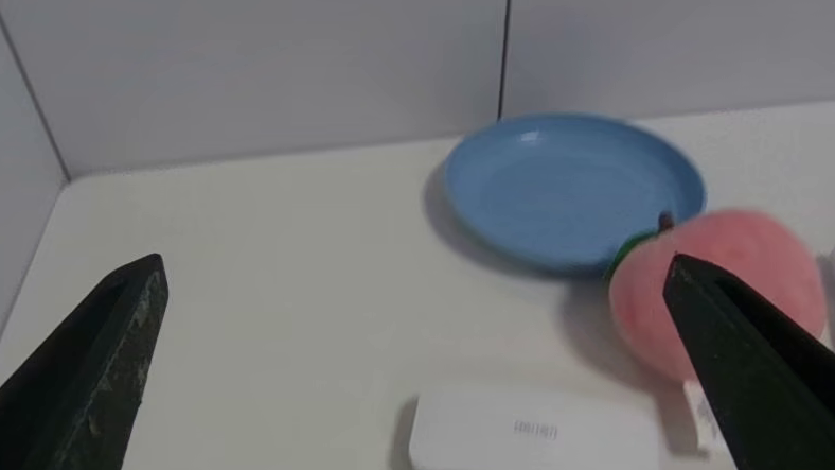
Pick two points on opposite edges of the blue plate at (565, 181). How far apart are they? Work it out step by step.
Real size ≈ 19.4 cm
Edges: (446, 193), (705, 193)
Size in pixels = 705 − 446 = 259 px
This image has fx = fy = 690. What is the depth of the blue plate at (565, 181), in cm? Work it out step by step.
Depth = focal length × real size ÷ size in pixels = 690 × 19.4 ÷ 259 = 51.7 cm
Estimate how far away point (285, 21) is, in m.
0.546
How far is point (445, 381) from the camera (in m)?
0.421
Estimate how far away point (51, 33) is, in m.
0.532
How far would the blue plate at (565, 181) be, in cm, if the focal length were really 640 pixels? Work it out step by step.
Depth = focal length × real size ÷ size in pixels = 640 × 19.4 ÷ 259 = 47.9 cm
